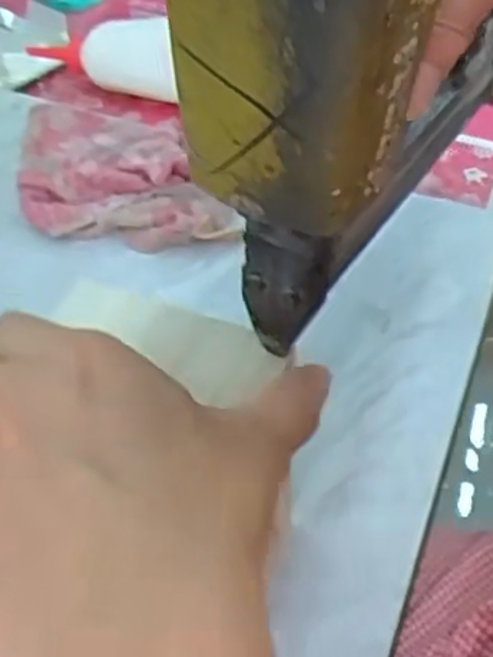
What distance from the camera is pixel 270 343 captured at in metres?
0.303

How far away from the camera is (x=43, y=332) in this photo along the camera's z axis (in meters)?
0.274

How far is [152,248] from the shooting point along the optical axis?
0.516 metres

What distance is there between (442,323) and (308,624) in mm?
183

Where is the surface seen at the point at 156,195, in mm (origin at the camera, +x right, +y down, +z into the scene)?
(-55, -82, 530)

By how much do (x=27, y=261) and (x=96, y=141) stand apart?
9.8cm

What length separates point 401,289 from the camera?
1.611ft

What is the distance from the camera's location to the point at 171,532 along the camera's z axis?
204 millimetres

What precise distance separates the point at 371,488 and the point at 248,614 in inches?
9.00

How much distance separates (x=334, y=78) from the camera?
0.200 metres

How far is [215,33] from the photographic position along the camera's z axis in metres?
0.207

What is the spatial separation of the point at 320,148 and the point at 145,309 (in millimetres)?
294

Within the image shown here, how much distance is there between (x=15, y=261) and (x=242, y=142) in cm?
32.5

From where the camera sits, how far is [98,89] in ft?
2.164

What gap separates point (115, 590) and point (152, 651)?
0.052 ft

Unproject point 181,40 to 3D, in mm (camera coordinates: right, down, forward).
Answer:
(-17, -73, 216)

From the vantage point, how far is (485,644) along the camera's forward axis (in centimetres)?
43.5

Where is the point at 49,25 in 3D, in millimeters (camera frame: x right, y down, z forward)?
(-162, -250, 703)
